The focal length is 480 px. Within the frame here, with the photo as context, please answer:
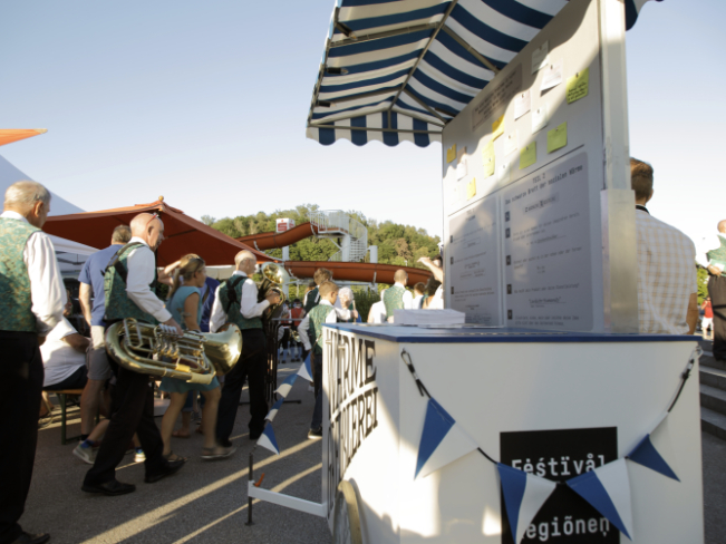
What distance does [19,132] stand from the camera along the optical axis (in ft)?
13.9

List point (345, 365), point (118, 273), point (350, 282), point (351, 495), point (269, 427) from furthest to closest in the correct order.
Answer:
point (350, 282), point (118, 273), point (269, 427), point (345, 365), point (351, 495)

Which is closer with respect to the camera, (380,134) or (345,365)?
(345,365)

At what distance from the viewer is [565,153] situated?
2343mm

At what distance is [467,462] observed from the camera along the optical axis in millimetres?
1483

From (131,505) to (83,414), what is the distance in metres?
1.51

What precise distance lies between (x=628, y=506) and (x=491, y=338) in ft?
2.26

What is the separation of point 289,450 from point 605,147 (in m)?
3.80

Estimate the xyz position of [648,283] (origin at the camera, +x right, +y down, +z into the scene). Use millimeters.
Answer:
(1401, 57, 2351)

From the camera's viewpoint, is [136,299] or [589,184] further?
[136,299]

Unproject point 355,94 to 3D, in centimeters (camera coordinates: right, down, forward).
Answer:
(-6, -140, 377)

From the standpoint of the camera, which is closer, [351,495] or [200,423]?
[351,495]

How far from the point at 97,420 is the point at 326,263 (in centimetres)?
2411

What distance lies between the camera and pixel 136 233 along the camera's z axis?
3.70 metres

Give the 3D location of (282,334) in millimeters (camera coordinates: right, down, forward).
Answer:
(-2394, 1878, 14242)

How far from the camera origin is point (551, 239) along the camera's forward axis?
8.02ft

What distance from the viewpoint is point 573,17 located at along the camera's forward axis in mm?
2345

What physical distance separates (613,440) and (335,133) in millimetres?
3519

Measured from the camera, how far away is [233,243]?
8.28 metres

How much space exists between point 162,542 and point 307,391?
219 inches

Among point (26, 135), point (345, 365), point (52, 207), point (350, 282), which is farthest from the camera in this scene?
point (350, 282)

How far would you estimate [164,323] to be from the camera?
138 inches

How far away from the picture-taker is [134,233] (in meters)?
3.71
